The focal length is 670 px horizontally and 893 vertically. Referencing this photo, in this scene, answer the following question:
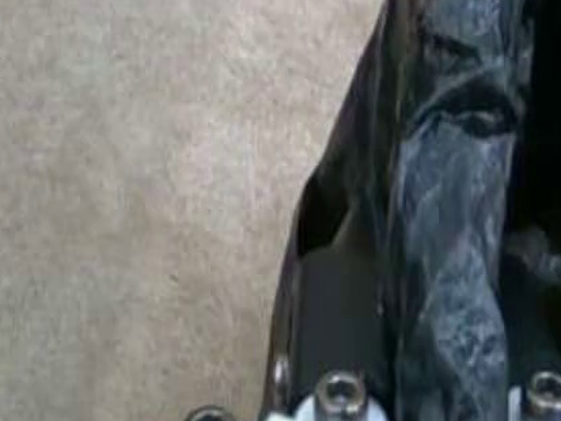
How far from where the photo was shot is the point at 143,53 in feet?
1.820

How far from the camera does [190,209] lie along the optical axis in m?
0.504

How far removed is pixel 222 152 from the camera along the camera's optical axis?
1.780ft

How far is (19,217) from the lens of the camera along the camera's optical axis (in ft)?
1.460

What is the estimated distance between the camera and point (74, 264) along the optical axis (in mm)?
445

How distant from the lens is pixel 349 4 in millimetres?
712

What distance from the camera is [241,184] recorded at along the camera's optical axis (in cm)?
53.5

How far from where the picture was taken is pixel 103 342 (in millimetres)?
428

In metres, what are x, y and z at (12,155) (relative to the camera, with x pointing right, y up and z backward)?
(-0.177, 0.027, -0.464)

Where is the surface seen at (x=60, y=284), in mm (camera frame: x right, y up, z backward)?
(-138, -36, -436)

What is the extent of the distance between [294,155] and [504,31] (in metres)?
0.473

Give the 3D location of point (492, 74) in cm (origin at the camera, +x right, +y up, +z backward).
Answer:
(3.3, 1.6, -10.1)

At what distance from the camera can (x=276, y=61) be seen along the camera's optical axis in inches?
24.44

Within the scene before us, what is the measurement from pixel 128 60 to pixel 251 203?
13.1 cm
